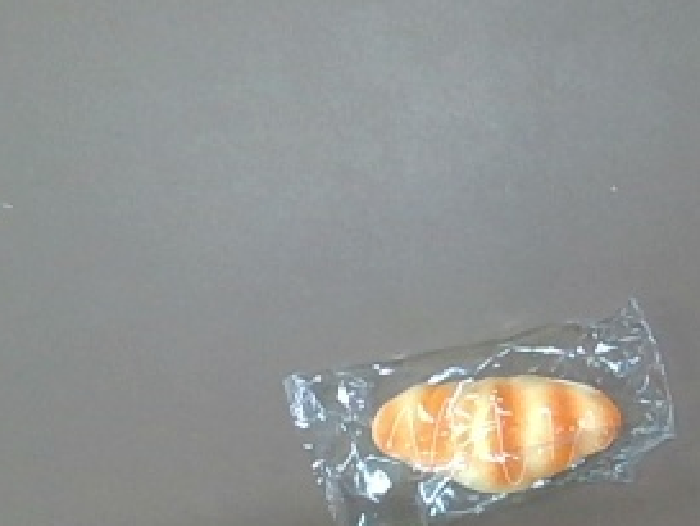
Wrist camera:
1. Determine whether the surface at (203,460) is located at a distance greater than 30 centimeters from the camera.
yep
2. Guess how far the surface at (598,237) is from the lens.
52.0 centimeters
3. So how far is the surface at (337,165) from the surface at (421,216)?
5.1 centimeters
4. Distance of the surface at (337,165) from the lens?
53.1 centimeters
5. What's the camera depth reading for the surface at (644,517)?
51.1 centimeters
